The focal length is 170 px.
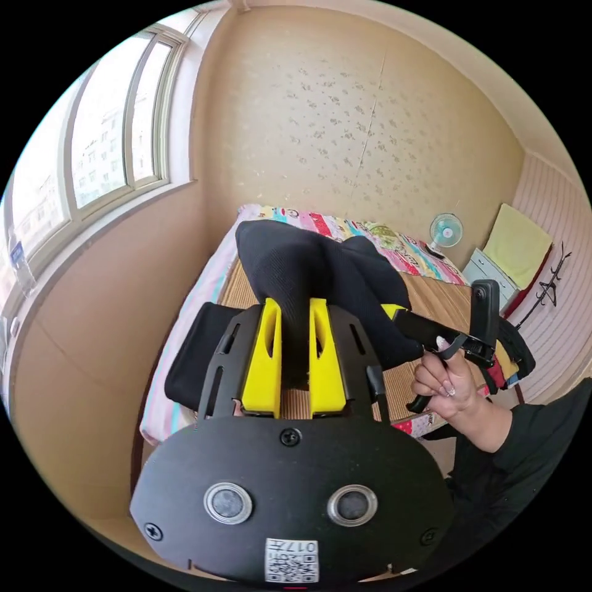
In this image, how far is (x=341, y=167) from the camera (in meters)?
1.247

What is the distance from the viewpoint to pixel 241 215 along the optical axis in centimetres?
126.3

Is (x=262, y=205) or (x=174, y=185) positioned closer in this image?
(x=174, y=185)

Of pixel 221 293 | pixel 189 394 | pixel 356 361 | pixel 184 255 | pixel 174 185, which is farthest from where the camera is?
pixel 184 255

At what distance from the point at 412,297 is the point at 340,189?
1153mm

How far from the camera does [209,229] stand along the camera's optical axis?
1.629 m

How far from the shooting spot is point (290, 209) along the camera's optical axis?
150.0 centimetres

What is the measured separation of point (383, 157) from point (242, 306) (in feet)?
5.647

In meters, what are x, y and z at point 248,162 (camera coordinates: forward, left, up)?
(1.212, 0.432, 1.221)

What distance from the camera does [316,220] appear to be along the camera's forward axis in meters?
1.413

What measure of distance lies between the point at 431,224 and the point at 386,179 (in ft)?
2.165

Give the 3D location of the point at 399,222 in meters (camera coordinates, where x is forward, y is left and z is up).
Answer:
(1.562, -1.086, 0.836)

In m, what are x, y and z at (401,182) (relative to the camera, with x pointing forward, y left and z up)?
(1.283, -1.003, 1.151)

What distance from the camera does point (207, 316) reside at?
512mm

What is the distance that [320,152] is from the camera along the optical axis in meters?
1.159

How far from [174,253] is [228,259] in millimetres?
684

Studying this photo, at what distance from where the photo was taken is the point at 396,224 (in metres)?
1.573

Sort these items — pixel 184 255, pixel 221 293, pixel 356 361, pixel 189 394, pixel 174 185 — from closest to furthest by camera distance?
pixel 356 361, pixel 189 394, pixel 221 293, pixel 174 185, pixel 184 255

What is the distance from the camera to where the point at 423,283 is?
1.027m

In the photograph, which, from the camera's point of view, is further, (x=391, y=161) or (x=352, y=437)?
(x=391, y=161)

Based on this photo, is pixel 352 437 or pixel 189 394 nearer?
pixel 352 437

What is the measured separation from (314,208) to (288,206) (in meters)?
0.246

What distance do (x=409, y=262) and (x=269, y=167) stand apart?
143.7 cm
